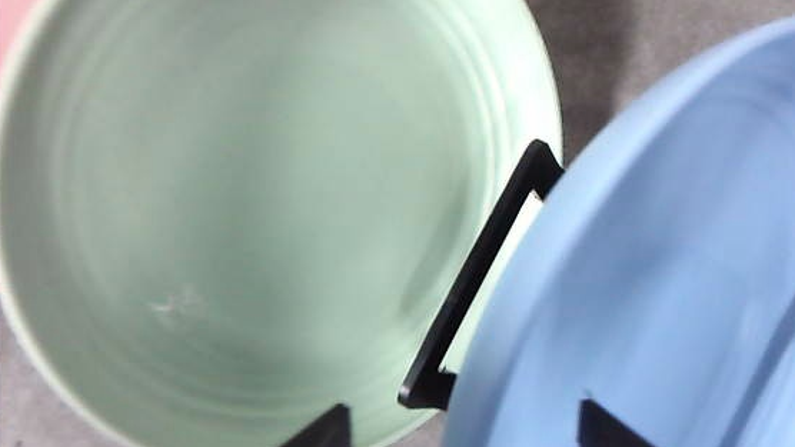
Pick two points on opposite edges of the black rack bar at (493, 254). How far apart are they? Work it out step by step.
Real size ≈ 10.6 cm
Opposite edges: (417, 409), (547, 146)
Size in the image = sqrt((547 - 417)^2 + (409 - 146)^2) = 293 px
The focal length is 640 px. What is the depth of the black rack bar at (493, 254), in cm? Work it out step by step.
Distance = focal length * real size / size in the image = 640 * 10.6 / 293 = 23.2 cm
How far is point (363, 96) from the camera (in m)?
0.23
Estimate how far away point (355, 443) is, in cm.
24.8
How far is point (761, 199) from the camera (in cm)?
18.0
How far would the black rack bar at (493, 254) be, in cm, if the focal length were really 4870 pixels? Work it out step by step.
Distance = focal length * real size / size in the image = 4870 * 10.6 / 293 = 176.2 cm
